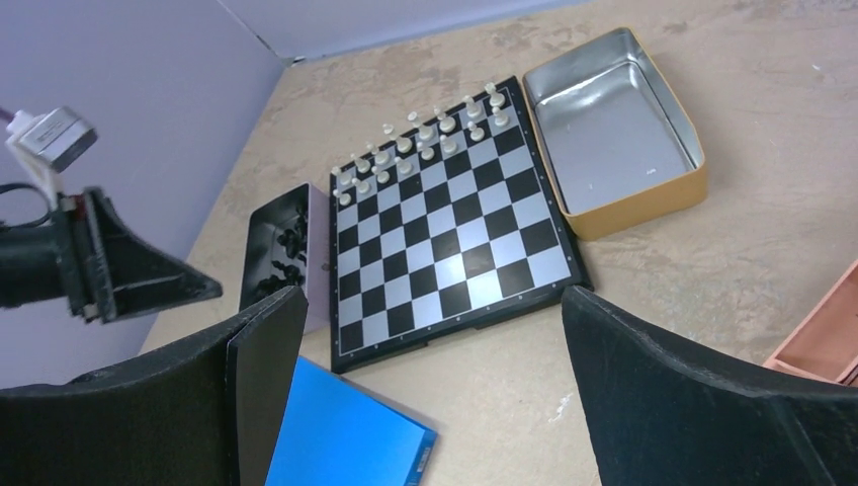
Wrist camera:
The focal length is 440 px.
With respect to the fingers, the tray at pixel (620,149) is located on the right.
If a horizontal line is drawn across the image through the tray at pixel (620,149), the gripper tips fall below it.
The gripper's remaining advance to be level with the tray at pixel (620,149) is 10.2 inches.
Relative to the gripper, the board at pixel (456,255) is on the right.
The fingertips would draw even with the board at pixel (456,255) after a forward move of 7.6 inches.
